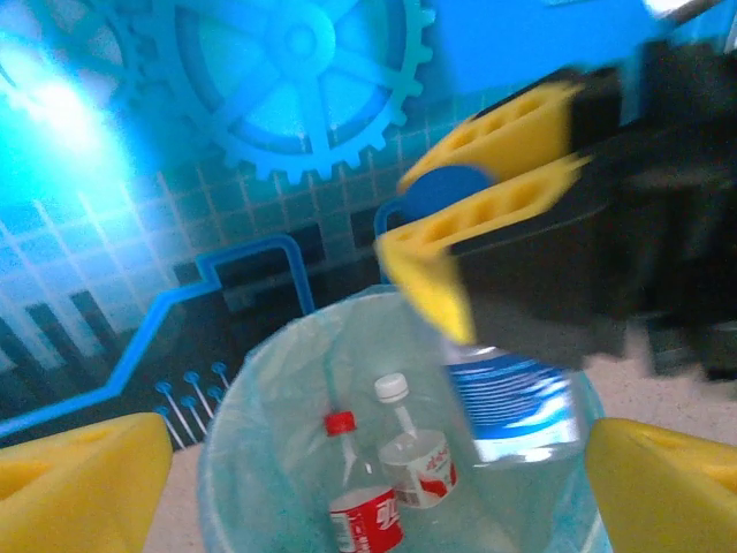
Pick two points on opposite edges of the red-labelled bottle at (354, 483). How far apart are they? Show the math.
Real size ≈ 5.3 cm
Endpoints: (331, 488), (384, 477)
Apparent size = sqrt((384 - 331)^2 + (488 - 477)^2) = 54 px
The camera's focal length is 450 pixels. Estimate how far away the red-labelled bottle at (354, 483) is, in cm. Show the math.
Depth = focal length * real size / apparent size = 450 * 5.3 / 54 = 44.2 cm
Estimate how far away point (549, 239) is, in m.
0.094
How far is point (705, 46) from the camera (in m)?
0.120
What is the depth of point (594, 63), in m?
0.562
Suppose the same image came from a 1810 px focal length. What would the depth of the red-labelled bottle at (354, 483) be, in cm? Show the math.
Depth = focal length * real size / apparent size = 1810 * 5.3 / 54 = 177.6 cm
